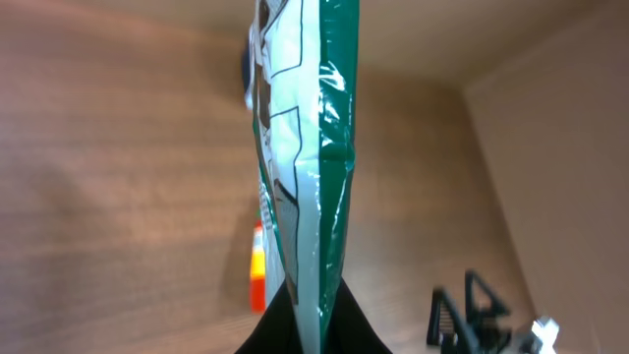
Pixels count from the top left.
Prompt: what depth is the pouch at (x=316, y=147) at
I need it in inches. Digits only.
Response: 2.5

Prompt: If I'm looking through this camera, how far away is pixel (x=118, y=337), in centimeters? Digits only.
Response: 39.4

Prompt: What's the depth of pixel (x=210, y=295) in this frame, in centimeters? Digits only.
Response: 46.2

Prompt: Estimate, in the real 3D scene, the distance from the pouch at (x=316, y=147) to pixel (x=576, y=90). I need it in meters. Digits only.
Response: 0.985

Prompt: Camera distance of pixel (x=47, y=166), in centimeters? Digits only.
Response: 41.2

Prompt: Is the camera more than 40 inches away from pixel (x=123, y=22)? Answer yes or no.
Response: no

